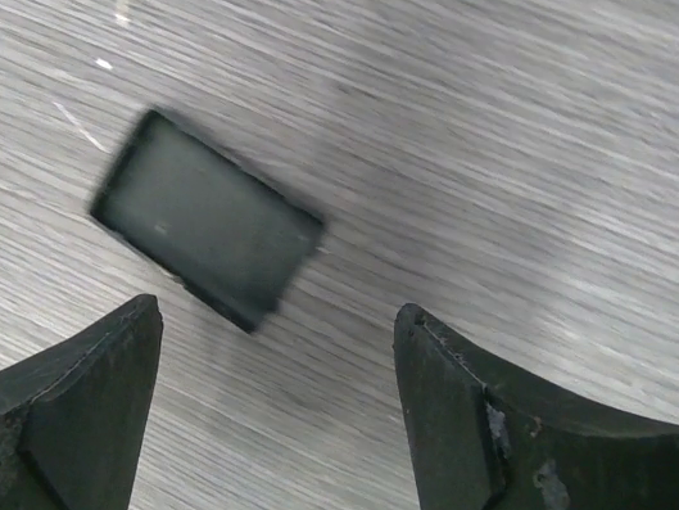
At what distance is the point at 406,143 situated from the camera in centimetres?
15.6

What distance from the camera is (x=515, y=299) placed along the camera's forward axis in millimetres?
157

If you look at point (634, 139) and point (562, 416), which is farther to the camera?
point (634, 139)

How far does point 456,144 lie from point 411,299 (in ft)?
0.146

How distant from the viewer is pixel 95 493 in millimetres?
97

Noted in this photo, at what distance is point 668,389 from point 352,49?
0.125 metres

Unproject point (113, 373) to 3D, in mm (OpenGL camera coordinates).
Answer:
(-45, -24, -107)

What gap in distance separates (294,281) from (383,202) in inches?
1.34

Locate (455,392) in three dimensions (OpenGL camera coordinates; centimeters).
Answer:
(1.9, -2.3, -9.6)

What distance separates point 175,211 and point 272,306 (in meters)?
0.041

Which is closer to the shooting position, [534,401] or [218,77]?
[534,401]

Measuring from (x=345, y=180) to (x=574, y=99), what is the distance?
0.063m

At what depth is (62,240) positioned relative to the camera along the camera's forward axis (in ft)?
0.548

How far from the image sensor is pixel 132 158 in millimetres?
163

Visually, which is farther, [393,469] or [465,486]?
[393,469]

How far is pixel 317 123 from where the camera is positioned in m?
0.158

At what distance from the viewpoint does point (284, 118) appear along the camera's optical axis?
15.8 cm

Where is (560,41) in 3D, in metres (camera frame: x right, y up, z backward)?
(0.057, 0.056, -0.151)

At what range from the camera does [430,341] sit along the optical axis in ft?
0.374

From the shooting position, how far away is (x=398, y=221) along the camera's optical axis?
15.8 centimetres

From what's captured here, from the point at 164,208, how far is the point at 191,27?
0.054 meters
